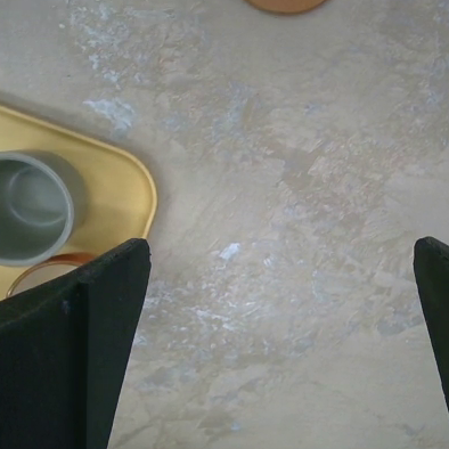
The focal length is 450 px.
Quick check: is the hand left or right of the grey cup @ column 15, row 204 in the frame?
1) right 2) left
1
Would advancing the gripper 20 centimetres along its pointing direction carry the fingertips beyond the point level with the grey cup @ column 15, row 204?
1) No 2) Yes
2
